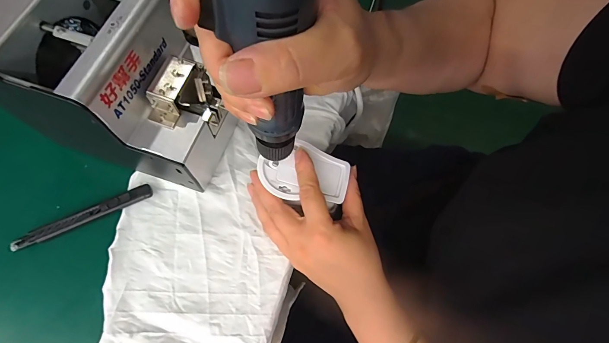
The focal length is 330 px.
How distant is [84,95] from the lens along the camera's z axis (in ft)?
0.765

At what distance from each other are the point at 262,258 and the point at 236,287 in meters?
0.037

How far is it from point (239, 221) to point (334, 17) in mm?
246

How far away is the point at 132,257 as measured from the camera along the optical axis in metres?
0.325

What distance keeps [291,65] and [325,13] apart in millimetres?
33

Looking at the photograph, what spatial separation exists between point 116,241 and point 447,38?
0.357m

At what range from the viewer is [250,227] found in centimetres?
34.4

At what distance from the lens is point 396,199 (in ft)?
1.692

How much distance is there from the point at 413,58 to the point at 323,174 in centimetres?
13.4

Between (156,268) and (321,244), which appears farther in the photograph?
(156,268)

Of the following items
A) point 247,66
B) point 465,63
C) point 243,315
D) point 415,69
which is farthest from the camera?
point 243,315

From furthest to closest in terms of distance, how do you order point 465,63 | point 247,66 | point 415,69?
point 465,63, point 415,69, point 247,66

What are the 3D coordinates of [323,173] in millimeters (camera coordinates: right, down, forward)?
(19, 2, 321)

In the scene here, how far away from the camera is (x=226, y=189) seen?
35.3 cm

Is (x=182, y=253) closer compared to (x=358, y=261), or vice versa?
(x=358, y=261)

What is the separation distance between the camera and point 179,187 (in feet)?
1.166

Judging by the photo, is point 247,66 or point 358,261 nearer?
point 247,66

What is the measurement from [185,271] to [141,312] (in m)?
0.052

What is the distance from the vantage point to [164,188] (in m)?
0.355

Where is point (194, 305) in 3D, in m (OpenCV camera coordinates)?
(-0.106, 0.128, 0.313)

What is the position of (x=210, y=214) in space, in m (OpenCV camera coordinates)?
(-0.100, 0.046, 0.349)

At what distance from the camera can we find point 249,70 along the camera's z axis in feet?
0.452

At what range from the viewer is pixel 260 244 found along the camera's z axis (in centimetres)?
33.9
